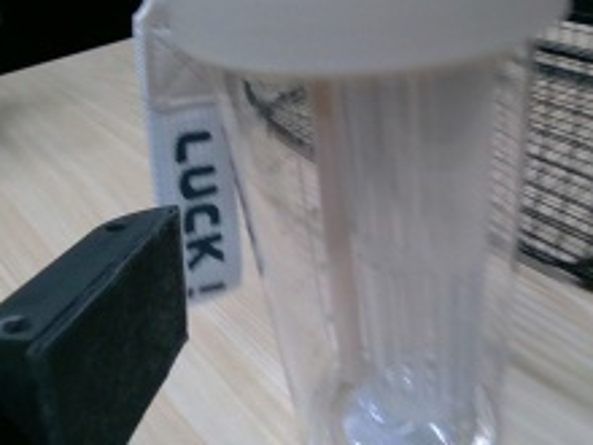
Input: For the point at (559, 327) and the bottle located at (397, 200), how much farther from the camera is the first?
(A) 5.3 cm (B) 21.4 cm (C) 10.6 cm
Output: (C)
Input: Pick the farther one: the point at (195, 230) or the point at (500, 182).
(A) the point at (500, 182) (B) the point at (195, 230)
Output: (B)
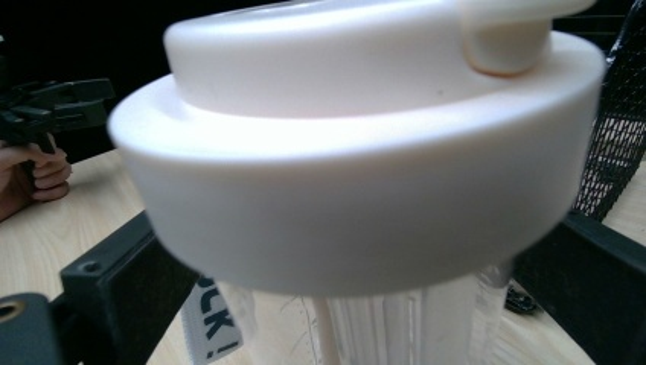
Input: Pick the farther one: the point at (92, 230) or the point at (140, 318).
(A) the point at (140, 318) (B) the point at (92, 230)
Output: (B)
